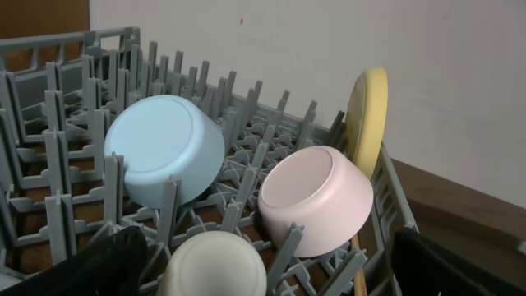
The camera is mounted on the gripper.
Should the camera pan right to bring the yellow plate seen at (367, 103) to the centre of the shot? yes
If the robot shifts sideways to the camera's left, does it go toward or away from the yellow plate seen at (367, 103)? away from
